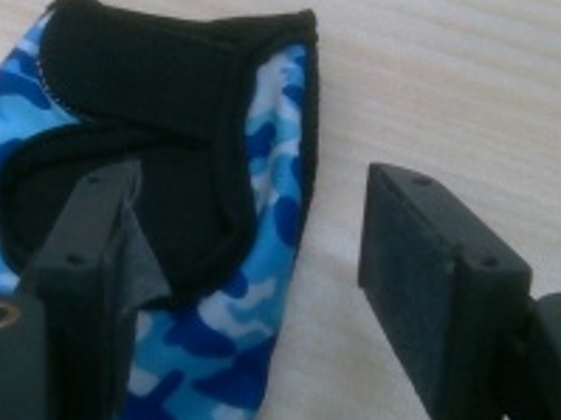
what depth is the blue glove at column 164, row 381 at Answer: About 11.0 cm.
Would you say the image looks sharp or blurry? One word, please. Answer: Blurry
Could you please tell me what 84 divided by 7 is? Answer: It is 12.
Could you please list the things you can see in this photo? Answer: A blue camouflage fabric item with black trim, two dark gripper fingers and a pale wood-grain surface are in view.
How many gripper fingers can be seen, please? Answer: Two gripper fingers can be seen.
